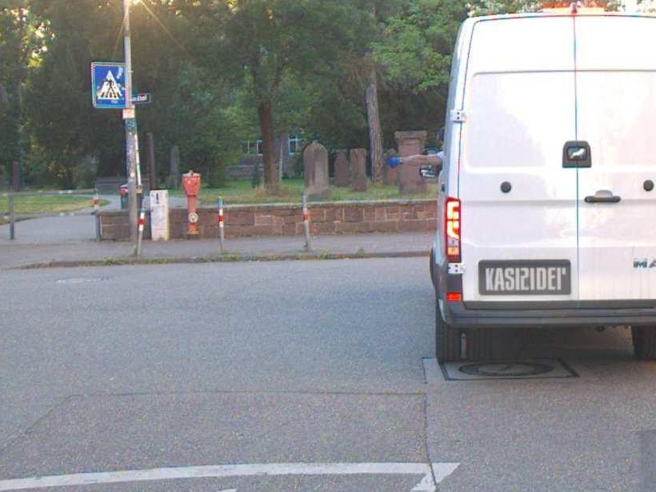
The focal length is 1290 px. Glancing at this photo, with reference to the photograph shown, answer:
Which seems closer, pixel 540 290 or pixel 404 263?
pixel 540 290

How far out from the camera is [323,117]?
65.2 meters

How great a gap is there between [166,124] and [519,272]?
60788 mm

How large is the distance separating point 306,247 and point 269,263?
1645mm

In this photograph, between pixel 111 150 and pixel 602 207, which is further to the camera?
pixel 111 150

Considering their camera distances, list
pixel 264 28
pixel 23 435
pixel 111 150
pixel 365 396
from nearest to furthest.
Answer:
pixel 23 435 → pixel 365 396 → pixel 264 28 → pixel 111 150

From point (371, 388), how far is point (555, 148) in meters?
2.06

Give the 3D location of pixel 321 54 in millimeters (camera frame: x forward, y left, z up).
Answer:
(40542, 211, 5764)

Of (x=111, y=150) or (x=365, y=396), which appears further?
(x=111, y=150)

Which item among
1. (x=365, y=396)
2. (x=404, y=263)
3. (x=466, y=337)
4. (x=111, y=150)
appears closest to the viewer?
(x=365, y=396)

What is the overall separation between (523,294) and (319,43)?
3691 centimetres

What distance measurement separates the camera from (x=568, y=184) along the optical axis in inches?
350

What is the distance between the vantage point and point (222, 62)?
41.5m

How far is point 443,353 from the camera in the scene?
32.8ft

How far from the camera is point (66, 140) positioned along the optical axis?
220 feet

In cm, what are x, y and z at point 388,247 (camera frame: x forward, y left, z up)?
(2281, -109, -3)

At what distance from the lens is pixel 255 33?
40.3 metres

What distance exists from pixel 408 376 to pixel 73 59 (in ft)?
193

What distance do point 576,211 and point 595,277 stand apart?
0.46 meters

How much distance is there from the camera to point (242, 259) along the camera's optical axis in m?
22.4

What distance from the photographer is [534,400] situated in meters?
8.48

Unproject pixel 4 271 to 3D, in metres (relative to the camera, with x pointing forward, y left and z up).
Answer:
(22.09, 5.40, -0.39)

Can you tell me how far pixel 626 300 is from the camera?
29.3 feet
